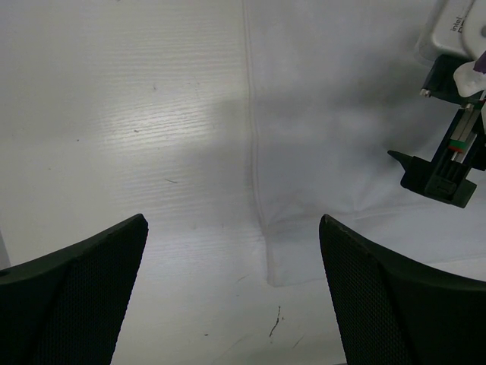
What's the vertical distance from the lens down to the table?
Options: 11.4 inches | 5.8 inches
11.4 inches
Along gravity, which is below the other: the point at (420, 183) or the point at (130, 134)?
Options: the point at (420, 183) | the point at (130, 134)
the point at (130, 134)
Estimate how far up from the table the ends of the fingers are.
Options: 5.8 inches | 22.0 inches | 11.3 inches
5.8 inches
